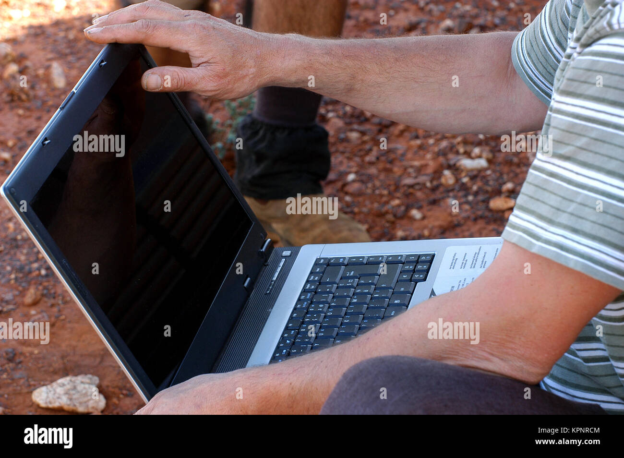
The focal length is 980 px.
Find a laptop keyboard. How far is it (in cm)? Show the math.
Location: (349, 299)
Edges: (270, 359), (432, 253)
Size in the image = √((432 − 270)² + (359 − 253)²) = 194 px
Real size ≈ 18.6 cm
Depth = focal length × real size / size in the image = 980 × 18.6 / 194 = 94.0 cm
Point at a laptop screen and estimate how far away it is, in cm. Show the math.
Location: (143, 220)
Edges: (115, 83), (173, 375)
Size in the image = √((173 − 115)² + (375 − 83)²) = 298 px
Real size ≈ 26.9 cm
Depth = focal length × real size / size in the image = 980 × 26.9 / 298 = 88.5 cm
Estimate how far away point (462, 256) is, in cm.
96.2
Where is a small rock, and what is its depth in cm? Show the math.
Location: (71, 395)
Edges: (31, 395), (102, 395)
Size in the image = 102 − 31 = 71 px
Real size ≈ 8.3 cm
Depth = focal length × real size / size in the image = 980 × 8.3 / 71 = 114.6 cm
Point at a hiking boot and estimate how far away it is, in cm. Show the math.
Location: (305, 224)
Edges: (253, 211), (369, 237)
Size in the image = √((369 − 253)² + (237 − 211)²) = 119 px
Real size ≈ 17.2 cm
Depth = focal length × real size / size in the image = 980 × 17.2 / 119 = 141.6 cm
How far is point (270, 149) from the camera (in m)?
1.391
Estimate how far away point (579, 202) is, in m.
0.708
